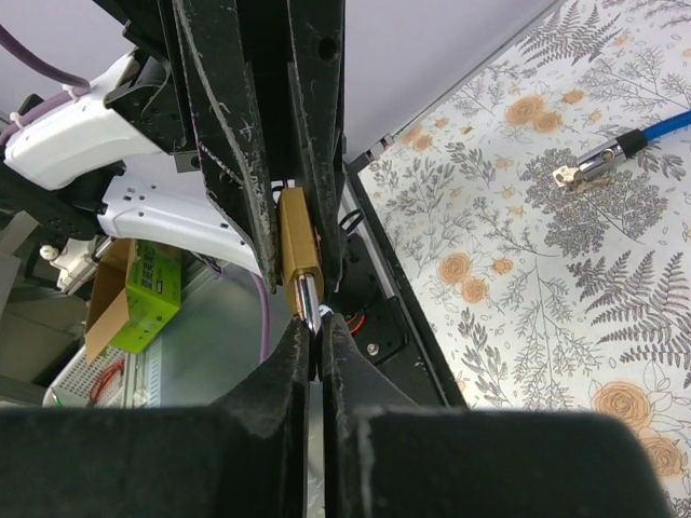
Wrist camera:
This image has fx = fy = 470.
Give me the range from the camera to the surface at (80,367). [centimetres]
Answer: 116.5 cm
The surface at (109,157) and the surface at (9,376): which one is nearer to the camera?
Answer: the surface at (109,157)
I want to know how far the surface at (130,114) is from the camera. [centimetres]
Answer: 30.6 cm
